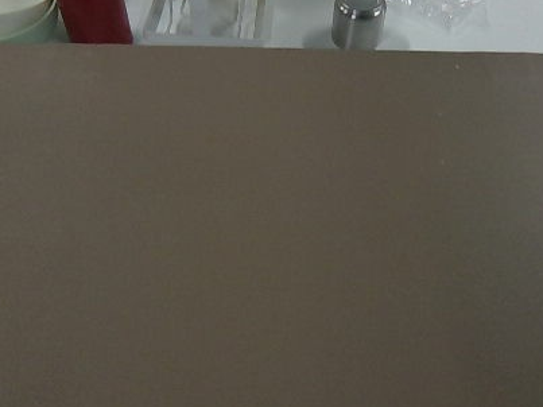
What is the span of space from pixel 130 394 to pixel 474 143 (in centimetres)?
30.7

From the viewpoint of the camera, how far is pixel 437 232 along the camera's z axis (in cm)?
43.4

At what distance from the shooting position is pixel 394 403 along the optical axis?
0.365m

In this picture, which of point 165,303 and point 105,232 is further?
point 105,232

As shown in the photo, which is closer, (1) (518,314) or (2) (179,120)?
(1) (518,314)

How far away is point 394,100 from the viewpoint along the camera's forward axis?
51.0 centimetres

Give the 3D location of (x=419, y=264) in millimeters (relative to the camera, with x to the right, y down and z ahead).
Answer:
(100, 42, 419)

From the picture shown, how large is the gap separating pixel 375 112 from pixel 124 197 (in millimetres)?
205

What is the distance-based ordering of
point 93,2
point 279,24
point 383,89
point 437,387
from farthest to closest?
point 279,24
point 93,2
point 383,89
point 437,387

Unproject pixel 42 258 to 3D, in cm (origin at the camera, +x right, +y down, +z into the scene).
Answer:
(-14.8, 3.5, 42.2)

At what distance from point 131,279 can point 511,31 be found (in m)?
0.552

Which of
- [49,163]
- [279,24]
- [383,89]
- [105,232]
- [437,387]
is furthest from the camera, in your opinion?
[279,24]

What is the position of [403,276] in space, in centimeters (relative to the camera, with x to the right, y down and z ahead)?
(8.8, 4.9, 41.3)

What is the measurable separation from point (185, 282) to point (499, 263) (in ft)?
0.692

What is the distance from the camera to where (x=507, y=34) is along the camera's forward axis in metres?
0.723

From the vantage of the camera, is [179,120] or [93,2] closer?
[179,120]

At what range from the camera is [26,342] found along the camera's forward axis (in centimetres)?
38.8

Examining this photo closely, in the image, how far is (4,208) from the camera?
44.5cm

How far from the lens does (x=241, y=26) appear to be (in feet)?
2.338

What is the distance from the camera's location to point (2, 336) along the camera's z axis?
0.391 m

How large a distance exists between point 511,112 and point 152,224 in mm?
299

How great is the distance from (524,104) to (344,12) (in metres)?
0.243

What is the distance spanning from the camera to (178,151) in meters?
0.476
